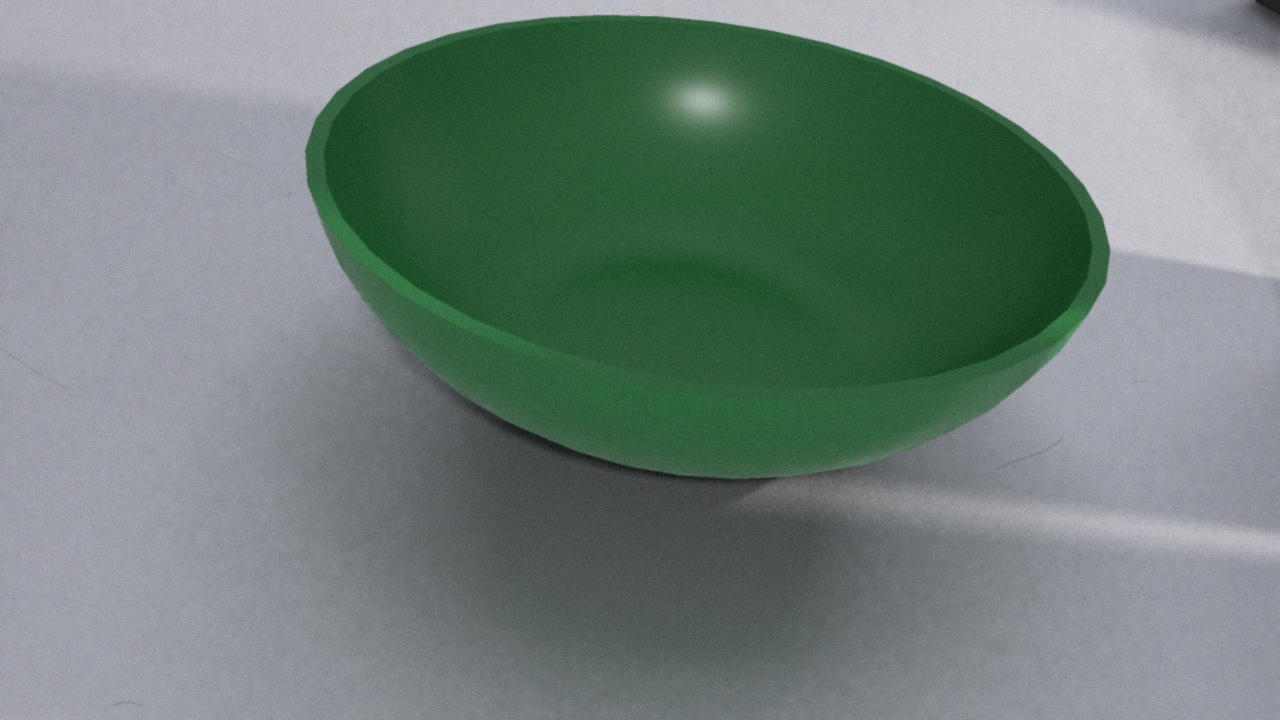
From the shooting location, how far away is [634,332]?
28.4cm

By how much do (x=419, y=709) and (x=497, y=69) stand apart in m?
0.145

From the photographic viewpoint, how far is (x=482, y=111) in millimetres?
305

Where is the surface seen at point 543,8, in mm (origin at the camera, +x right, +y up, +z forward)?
(-27, 97, 422)

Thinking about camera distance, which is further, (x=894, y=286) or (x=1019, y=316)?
(x=894, y=286)

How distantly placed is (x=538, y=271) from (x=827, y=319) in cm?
5.7

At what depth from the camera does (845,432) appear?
0.217 m

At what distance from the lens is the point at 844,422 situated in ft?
0.706

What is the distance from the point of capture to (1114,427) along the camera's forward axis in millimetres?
283

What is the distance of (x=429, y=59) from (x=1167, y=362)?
0.156 m

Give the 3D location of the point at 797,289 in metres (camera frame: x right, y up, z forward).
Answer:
(0.031, 0.014, 0.303)

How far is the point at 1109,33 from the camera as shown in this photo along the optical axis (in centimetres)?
45.5

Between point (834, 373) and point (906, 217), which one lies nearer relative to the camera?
point (834, 373)

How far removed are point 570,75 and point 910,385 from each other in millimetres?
129

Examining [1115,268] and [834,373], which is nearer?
[834,373]

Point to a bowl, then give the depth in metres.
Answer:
(702, 239), 0.315 metres

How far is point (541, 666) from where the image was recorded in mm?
217

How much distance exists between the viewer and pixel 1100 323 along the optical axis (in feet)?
1.029
